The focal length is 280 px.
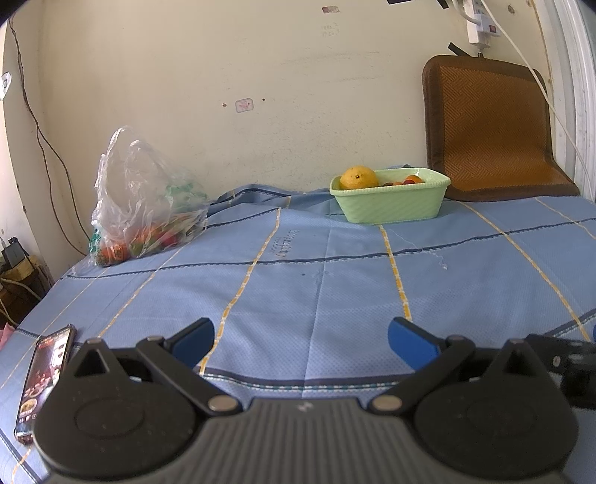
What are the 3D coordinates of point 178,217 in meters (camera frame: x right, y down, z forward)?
(-0.223, -0.068, 0.453)

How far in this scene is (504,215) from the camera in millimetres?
326

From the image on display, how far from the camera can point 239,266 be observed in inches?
12.77

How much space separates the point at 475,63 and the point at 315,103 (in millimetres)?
346

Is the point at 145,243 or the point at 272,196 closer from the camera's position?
the point at 145,243

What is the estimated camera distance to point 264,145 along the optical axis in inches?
19.91

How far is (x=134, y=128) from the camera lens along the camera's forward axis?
0.475 meters

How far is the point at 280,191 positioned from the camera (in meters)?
0.534

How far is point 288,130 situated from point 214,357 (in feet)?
1.424

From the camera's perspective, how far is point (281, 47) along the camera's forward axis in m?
0.410

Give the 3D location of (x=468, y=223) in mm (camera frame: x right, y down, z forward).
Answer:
(217, -44, 323)

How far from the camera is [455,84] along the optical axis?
1.310 feet

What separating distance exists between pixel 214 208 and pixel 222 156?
4.24 inches

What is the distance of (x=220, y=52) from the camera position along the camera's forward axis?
1.349ft

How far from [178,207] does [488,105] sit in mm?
639

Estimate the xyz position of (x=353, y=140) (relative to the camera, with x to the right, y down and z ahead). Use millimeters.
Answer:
(93, -221, 498)

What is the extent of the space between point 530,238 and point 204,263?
0.419 m

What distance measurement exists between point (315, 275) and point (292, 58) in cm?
41.3

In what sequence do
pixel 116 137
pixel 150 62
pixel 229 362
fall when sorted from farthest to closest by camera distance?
pixel 150 62 > pixel 116 137 > pixel 229 362

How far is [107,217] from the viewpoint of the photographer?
394 millimetres

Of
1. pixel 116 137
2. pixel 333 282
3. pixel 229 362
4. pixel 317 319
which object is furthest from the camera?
pixel 116 137

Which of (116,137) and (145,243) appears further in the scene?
(145,243)
